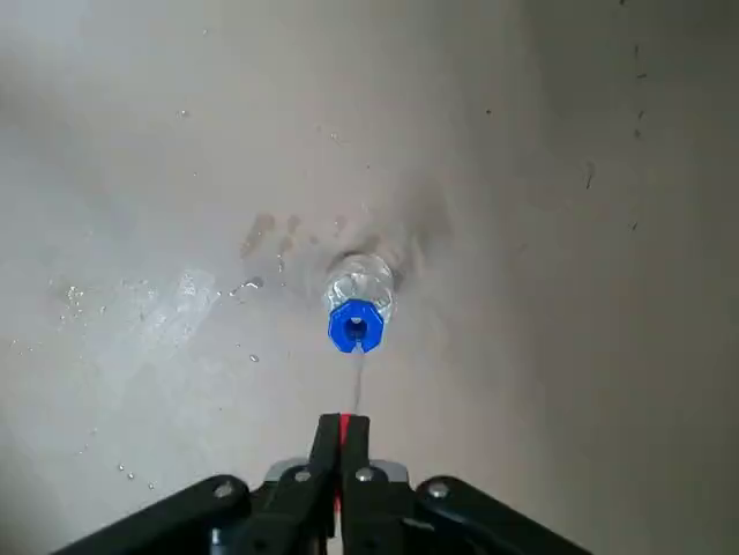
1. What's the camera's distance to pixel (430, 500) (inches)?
4in
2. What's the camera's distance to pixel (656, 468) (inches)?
17in
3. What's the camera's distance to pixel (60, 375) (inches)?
16in
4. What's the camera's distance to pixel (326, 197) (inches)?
14in
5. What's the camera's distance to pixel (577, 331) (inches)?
16in
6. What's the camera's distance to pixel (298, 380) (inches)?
16in
